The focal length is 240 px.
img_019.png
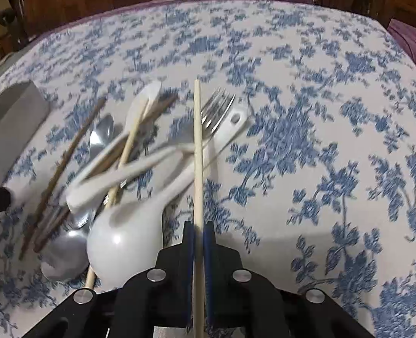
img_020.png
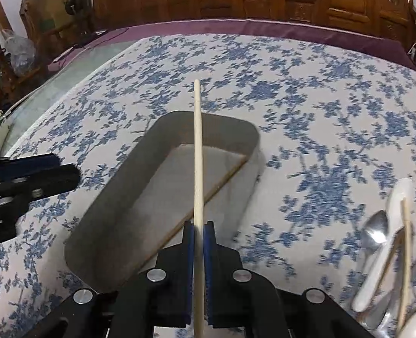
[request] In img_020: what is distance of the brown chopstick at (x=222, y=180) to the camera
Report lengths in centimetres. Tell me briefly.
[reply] I'd say 26 cm.
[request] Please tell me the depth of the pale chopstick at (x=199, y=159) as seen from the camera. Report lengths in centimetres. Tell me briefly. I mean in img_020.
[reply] Maybe 15 cm.
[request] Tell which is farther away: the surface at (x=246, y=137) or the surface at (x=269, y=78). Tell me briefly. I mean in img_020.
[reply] The farther one is the surface at (x=269, y=78).
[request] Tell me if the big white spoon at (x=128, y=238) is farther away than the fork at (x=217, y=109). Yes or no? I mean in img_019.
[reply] No
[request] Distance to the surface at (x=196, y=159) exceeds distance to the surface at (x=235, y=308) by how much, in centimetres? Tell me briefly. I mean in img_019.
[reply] Roughly 8 cm farther from the camera.
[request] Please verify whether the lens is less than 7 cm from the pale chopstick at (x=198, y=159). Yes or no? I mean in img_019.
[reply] No
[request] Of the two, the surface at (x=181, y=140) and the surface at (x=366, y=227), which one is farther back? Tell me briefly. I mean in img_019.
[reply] The surface at (x=181, y=140) lies farther out.
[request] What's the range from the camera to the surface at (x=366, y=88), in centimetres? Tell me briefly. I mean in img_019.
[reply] Looks like 22 cm.
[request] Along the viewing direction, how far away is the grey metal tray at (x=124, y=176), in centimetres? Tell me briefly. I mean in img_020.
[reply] 23 cm or so.
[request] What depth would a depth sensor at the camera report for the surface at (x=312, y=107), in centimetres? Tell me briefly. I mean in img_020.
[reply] Estimated at 32 cm.
